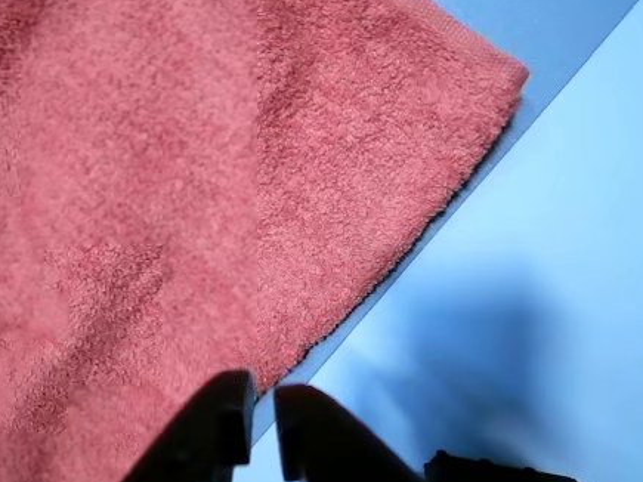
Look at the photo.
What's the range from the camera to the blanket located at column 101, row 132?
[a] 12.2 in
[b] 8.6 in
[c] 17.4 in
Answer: b
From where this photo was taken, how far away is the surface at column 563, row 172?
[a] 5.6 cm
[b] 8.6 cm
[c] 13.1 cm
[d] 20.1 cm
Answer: d
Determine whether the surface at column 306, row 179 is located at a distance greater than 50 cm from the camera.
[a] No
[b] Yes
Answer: a
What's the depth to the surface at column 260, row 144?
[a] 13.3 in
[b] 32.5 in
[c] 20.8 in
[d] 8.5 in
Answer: d
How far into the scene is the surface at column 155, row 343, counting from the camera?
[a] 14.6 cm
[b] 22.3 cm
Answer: b
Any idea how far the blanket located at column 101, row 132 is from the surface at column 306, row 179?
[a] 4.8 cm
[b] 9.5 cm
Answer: a
